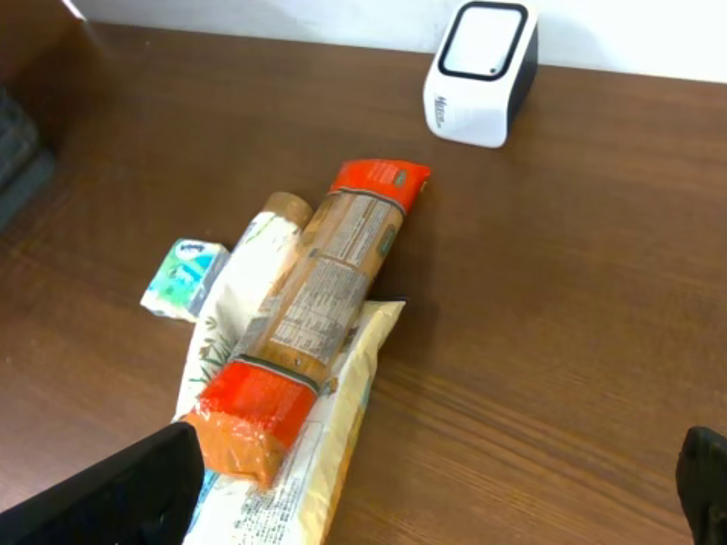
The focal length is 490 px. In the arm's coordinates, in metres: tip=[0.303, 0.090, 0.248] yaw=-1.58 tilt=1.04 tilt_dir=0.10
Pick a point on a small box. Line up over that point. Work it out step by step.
Small box: at (194, 262)
Spot straight below the gripper: below the picture
Gap right in the picture ≈ -0.271 m
Gap up in the picture ≈ 0.234 m
Picture right, in the arm's axes = (cos(yaw), sin(yaw)) = (cos(-1.58), sin(-1.58)) = (-0.009, -1.000)
Picture up, in the arm's axes = (-sin(yaw), cos(yaw)) = (1.000, -0.009)
Move = gap right * picture right + gap up * picture up = -0.271 * (-0.009, -1.000) + 0.234 * (1.000, -0.009) = (0.236, 0.269) m
New position = tip + move = (0.303, 0.090) + (0.236, 0.269) = (0.539, 0.359) m
Length of the move = sqrt(0.236^2 + 0.269^2) = 0.358 m
Lined up before the move (within 0.02 m)? 0.358 >= 0.02, so no
